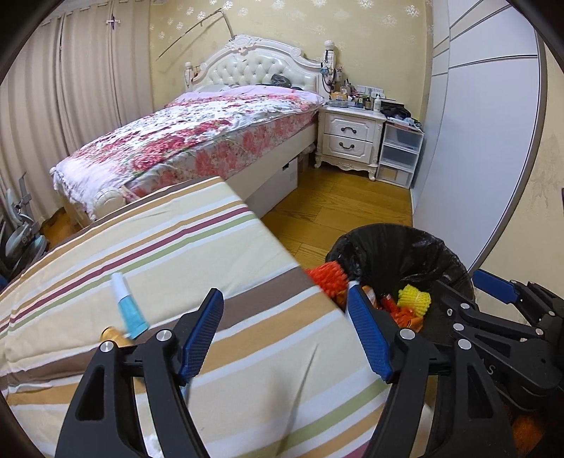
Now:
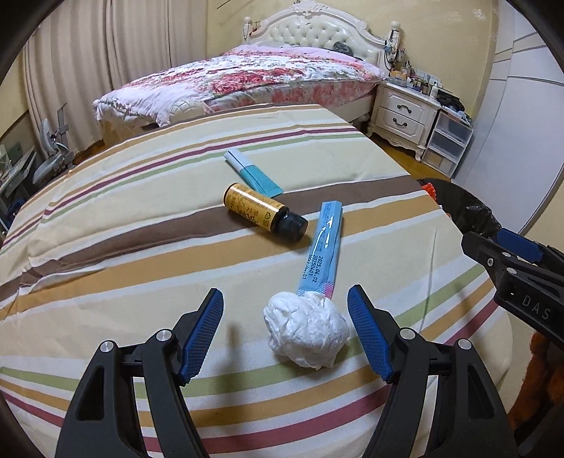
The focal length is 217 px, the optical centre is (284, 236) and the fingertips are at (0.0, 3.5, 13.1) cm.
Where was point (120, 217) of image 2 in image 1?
[53, 344]
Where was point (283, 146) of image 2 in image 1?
[160, 258]
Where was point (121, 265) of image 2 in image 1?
[61, 386]
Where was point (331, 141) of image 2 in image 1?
[207, 241]
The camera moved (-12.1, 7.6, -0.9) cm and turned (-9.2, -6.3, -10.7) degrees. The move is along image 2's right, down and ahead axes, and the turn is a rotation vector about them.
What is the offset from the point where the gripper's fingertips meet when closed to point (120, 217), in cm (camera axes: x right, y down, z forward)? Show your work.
Same point in image 1: (53, 344)
Lens distortion: too large to triangulate
Depth by eye ≈ 17.5 cm
Right of the camera ≈ -17.0 cm
Down from the camera ≈ -1.9 cm
Offset = (right, down, depth) − fingertips = (-17.0, -1.9, 17.5) − (0.0, 3.5, 13.1) = (-17.0, -5.4, 4.4) cm
If I closed now, would that point be between the fingertips? no
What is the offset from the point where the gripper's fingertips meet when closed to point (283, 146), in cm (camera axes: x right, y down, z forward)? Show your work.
Same point in image 1: (160, 258)
Lens distortion: too large to triangulate
Depth by eye ≈ 25.1 cm
Right of the camera ≈ -0.2 cm
Down from the camera ≈ -11.2 cm
Offset = (right, down, depth) − fingertips = (-0.2, -11.2, 25.1) − (0.0, 3.5, 13.1) = (-0.2, -14.7, 12.0) cm
If I closed now, would that point be between the fingertips? no
